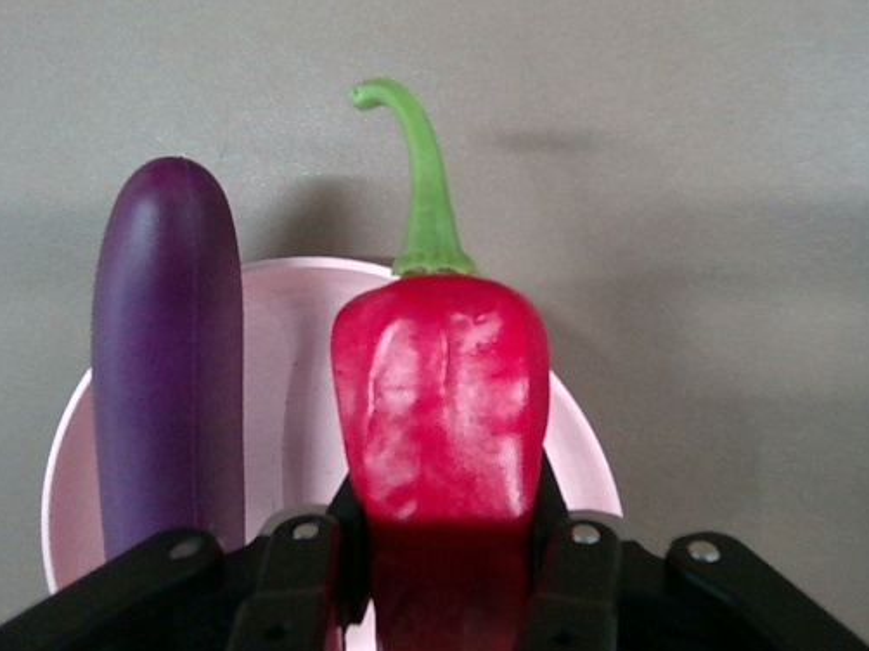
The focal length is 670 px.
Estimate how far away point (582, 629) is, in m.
0.087
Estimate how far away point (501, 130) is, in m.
0.226
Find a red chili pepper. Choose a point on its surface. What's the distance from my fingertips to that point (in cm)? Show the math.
Where the fingertips would meet: pixel (454, 507), depth ≈ 16.4 cm
Red chili pepper: pixel (442, 419), depth ≈ 11.7 cm
Ahead = object depth - fingertip depth = 11.7 - 16.4 = -4.7 cm
Right of the fingertips ≈ 0.1 cm
Down from the fingertips ≈ -3.3 cm
Distance = √(ahead² + right² + down²) = √((-4.7)² + 0.1² + (-3.3)²) = 5.7 cm
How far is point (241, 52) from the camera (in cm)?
23.3
